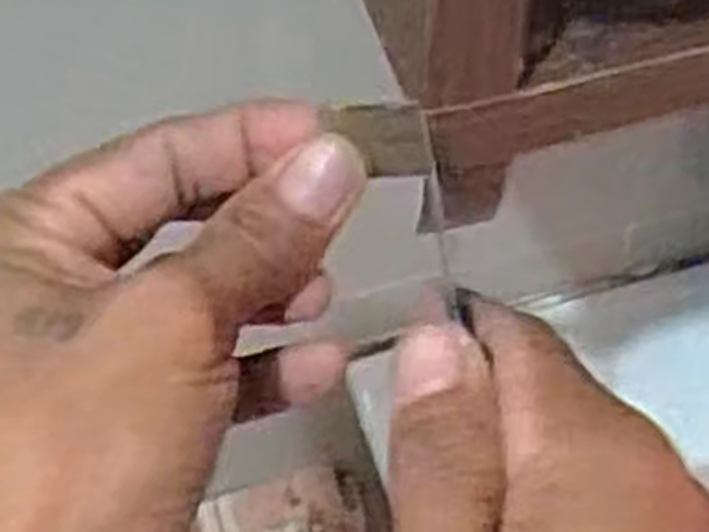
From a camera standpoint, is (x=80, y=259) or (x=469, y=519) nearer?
(x=469, y=519)

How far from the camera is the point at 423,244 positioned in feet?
2.036

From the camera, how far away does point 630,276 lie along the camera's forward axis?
2.103ft

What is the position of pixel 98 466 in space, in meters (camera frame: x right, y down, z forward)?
(-0.050, 0.040, 0.271)

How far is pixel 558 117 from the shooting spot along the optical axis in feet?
1.034

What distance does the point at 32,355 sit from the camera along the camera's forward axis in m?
0.278

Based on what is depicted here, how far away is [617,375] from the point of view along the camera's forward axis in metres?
0.639

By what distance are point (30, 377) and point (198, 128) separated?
0.076 meters

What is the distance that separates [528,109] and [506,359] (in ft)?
0.219

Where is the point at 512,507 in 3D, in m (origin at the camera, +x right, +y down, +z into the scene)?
(0.030, 0.045, 0.252)

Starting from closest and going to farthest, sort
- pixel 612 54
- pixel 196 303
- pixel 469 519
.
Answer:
pixel 469 519, pixel 196 303, pixel 612 54

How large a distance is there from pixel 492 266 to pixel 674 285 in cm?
9.6

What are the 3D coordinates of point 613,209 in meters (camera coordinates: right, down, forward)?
(0.121, -0.026, 0.617)

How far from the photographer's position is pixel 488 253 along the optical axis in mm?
622

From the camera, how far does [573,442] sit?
0.252 metres

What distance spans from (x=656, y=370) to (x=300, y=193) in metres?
0.370

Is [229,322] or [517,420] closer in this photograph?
[517,420]

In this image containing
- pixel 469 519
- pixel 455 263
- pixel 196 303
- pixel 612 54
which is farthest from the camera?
pixel 455 263

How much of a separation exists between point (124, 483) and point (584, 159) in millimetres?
379

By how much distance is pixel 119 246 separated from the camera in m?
0.317

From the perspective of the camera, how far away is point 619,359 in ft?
2.101

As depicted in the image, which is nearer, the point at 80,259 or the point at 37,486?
the point at 37,486

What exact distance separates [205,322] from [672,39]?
13.2 centimetres
